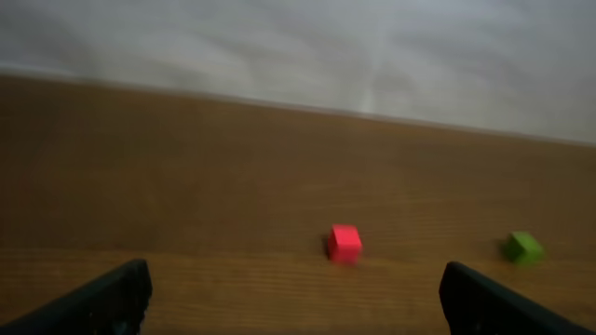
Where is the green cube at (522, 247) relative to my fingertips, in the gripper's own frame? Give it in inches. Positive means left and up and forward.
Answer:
(-10.2, -6.6, 8.6)
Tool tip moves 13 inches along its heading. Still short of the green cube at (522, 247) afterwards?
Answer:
no
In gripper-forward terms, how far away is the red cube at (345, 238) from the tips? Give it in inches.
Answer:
7.0
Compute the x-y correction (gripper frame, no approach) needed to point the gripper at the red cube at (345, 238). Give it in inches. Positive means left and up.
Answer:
(-1.7, -5.1)
